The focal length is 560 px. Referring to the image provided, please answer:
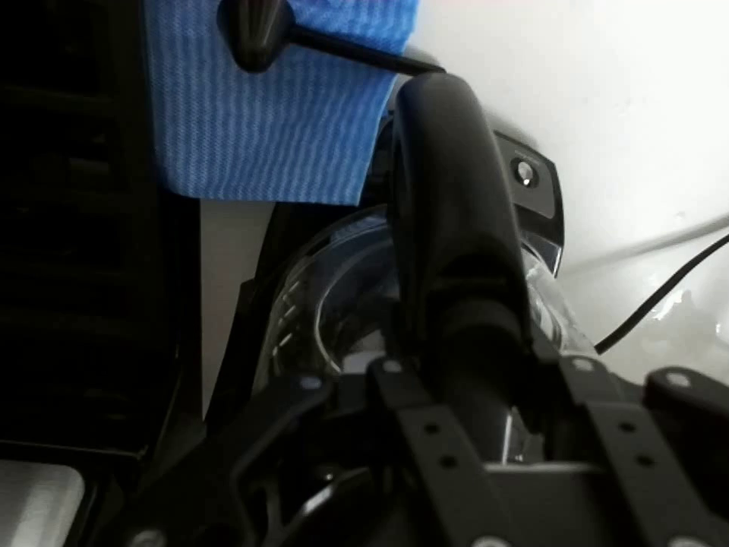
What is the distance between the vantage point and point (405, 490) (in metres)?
0.090

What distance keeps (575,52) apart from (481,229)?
18.7cm

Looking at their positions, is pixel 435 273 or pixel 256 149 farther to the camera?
pixel 256 149

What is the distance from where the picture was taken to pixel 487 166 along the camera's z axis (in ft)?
0.521

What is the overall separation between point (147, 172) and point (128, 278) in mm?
72

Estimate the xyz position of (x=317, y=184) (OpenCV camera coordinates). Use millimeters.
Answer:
(-25, -46, 290)

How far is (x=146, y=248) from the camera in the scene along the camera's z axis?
31.2cm

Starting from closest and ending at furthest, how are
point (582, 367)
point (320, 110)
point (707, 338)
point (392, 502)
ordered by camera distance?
point (392, 502)
point (582, 367)
point (320, 110)
point (707, 338)

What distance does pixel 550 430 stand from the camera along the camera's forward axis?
131 mm

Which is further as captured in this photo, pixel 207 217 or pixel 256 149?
pixel 207 217

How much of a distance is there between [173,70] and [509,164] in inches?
6.81

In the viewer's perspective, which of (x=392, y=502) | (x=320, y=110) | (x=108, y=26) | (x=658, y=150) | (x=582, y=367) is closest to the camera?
(x=392, y=502)

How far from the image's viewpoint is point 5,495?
0.272m

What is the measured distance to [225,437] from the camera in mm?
100

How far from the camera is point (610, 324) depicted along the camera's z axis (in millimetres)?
385

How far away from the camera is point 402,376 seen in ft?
0.402

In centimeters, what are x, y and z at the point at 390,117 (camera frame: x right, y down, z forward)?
(1.3, -8.1, 29.0)

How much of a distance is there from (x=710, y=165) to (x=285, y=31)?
24.4 centimetres

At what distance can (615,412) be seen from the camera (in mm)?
102

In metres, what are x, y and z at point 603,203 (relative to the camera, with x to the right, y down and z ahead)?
(0.140, -0.041, 0.332)

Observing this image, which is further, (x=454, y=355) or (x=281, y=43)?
(x=281, y=43)

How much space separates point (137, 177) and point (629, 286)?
0.307 metres

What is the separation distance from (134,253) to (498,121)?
8.50 inches
